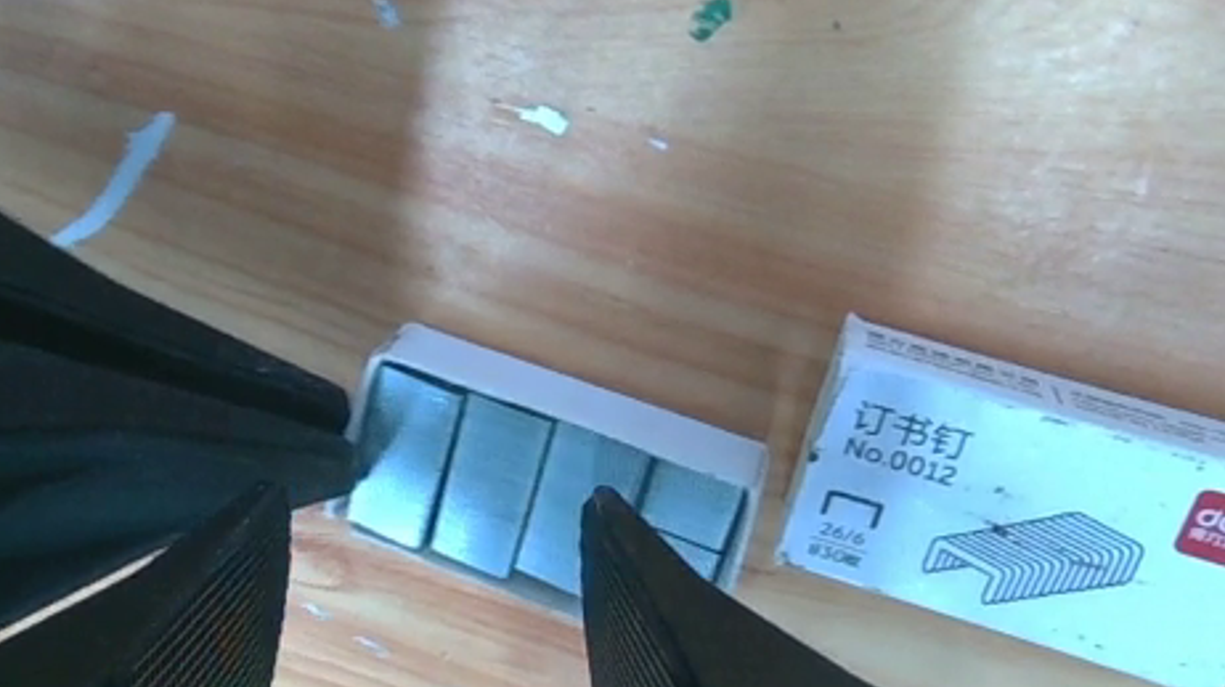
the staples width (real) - 0.5 inches
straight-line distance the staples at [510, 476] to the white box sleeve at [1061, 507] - 2.7 inches
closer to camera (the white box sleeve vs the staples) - the white box sleeve
